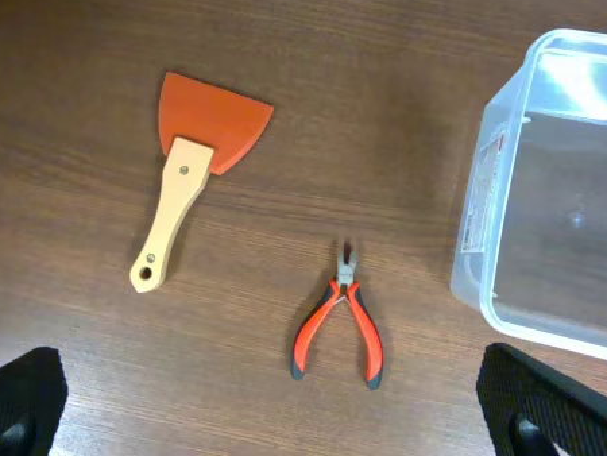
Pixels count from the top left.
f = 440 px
Question: The wooden handle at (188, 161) or the container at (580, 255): which one is nearer the fingertips? Answer in JSON.
Answer: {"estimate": "wooden handle"}

